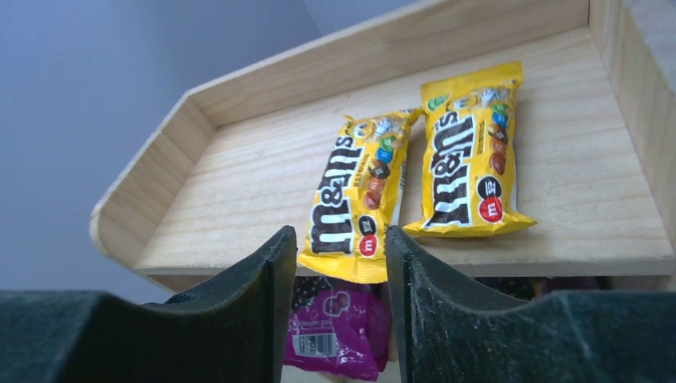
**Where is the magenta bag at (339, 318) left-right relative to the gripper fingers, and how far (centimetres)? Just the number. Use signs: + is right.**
-0.4

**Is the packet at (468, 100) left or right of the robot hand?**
right

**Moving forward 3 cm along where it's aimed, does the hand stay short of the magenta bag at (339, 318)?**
Yes

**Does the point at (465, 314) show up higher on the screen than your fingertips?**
No

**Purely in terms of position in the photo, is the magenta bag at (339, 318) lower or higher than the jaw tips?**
Lower

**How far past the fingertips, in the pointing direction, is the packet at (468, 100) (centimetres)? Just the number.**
10.0

